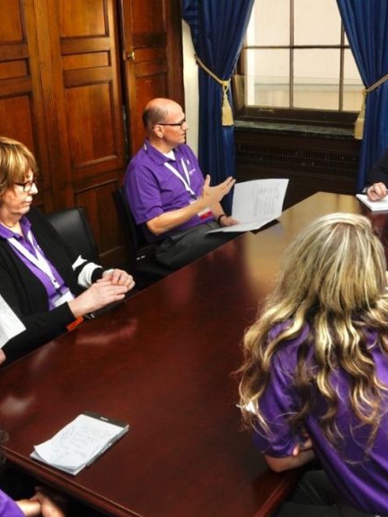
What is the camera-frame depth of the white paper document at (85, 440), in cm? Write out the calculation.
Edges: (30, 456), (128, 427)
Real size parallel to the image plane ~ 21.5 cm
Size in pixels = sqrt((128 - 30)**2 + (456 - 427)**2) = 102 px
Focal length ~ 630 px
Depth = focal length * real size / size in pixels = 630 * 21.5 / 102 = 132.8 cm
